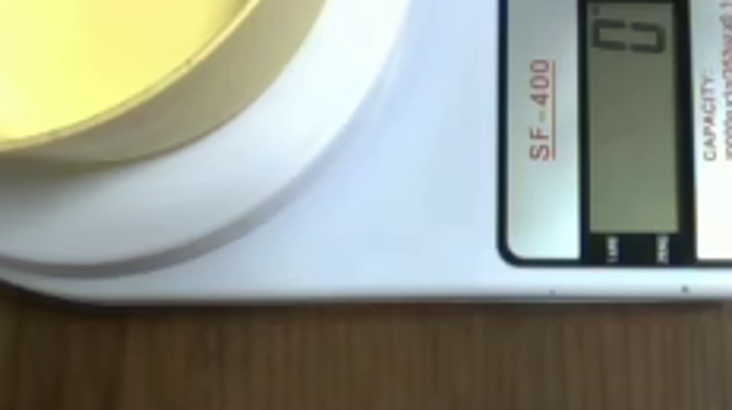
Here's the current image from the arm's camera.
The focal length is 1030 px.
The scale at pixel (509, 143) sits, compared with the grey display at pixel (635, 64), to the left in the photo.
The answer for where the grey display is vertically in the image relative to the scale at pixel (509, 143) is up.
